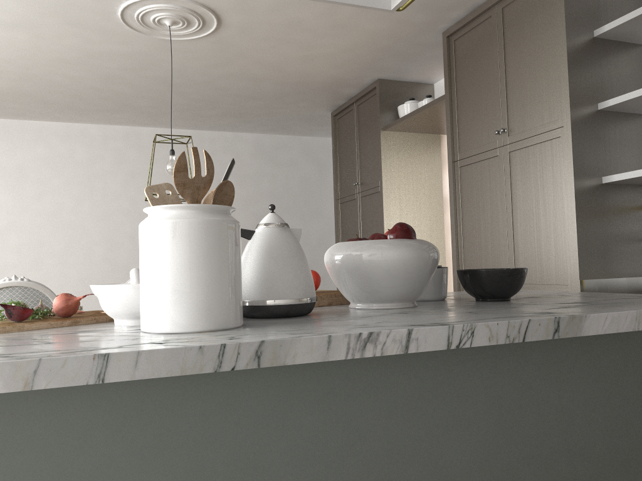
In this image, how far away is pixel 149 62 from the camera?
4.10 metres

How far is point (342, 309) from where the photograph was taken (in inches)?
50.1

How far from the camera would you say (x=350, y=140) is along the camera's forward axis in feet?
17.1

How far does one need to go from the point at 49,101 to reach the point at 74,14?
1.89 m

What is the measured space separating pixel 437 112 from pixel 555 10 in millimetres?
1332

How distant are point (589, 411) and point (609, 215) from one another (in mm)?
1969

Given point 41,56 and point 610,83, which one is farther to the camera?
point 41,56

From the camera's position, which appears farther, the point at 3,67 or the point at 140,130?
the point at 140,130

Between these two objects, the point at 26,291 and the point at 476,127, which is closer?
the point at 26,291

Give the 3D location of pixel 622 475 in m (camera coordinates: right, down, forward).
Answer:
(0.60, 0.47, 1.11)

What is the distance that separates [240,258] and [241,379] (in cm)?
22

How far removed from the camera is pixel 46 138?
557 cm

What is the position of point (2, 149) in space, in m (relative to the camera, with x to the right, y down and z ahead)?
(-3.10, -0.89, 5.42)

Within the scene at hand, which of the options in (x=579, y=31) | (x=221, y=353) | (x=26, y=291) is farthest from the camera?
(x=579, y=31)

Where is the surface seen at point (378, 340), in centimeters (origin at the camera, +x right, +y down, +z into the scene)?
(9, 15, 83)

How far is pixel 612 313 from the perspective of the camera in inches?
39.5

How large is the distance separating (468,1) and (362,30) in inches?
27.5

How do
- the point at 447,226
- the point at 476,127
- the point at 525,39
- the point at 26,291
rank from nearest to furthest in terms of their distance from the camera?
the point at 26,291 → the point at 525,39 → the point at 476,127 → the point at 447,226

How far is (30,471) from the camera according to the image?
0.74 metres

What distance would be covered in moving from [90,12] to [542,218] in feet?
9.32

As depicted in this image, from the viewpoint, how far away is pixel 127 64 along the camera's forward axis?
4121 millimetres

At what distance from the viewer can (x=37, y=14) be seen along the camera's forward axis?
3.29 m

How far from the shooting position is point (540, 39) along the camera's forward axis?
9.63 ft
